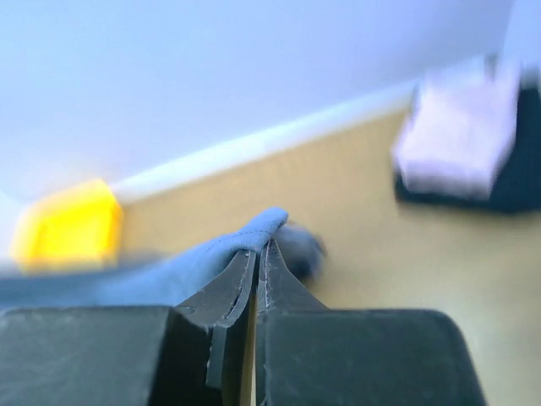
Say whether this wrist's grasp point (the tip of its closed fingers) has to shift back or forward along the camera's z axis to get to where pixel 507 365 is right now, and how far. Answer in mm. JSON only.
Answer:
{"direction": "forward", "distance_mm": 303}

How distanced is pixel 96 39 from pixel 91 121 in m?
0.185

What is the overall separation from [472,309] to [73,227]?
89.8 centimetres

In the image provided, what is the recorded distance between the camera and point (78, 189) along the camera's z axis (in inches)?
33.43

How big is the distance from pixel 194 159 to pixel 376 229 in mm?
463

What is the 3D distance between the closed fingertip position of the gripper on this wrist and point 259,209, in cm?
56.6

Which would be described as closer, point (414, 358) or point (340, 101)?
point (414, 358)

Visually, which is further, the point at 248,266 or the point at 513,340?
the point at 513,340

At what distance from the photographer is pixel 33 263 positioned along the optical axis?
83.3cm

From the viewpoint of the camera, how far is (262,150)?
31.55 inches

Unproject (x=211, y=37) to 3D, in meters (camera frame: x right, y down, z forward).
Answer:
(-0.106, -0.293, 0.581)

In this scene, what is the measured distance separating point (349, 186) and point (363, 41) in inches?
10.89

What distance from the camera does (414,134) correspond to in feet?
2.028

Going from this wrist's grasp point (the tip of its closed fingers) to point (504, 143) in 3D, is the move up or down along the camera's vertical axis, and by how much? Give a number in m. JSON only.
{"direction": "up", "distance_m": 0.117}

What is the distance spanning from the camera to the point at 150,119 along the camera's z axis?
0.704 meters

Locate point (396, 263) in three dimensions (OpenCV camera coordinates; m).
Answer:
(0.213, 0.099, 0.569)

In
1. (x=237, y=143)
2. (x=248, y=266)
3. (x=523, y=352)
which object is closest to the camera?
(x=248, y=266)

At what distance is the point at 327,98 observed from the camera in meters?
0.729

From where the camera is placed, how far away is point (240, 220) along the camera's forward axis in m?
0.715

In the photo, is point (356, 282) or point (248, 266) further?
point (356, 282)

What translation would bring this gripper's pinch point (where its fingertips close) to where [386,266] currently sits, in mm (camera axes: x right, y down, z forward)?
(202, 86, 423)

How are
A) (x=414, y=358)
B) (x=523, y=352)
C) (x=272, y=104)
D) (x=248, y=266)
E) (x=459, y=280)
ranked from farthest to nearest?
(x=272, y=104) > (x=459, y=280) > (x=523, y=352) > (x=248, y=266) > (x=414, y=358)

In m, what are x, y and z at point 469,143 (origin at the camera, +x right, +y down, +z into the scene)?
(0.326, -0.102, 0.546)

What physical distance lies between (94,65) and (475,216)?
71.9cm

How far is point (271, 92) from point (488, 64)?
475 millimetres

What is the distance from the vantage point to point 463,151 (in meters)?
0.547

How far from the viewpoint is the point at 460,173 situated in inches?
21.13
